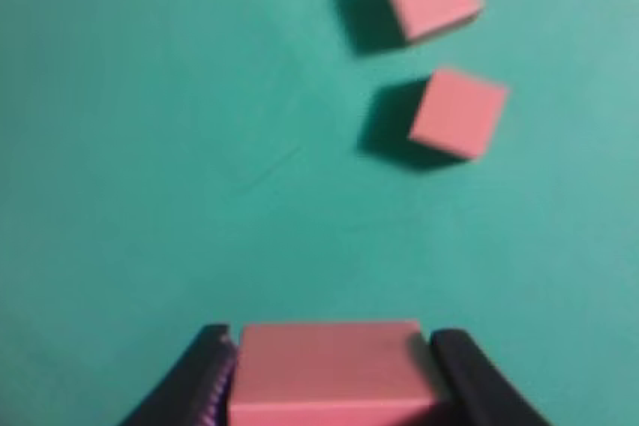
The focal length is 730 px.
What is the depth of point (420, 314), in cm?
32.5
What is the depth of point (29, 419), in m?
0.340
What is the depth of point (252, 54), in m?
0.333
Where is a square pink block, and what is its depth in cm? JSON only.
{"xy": [461, 105], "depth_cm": 29.6}
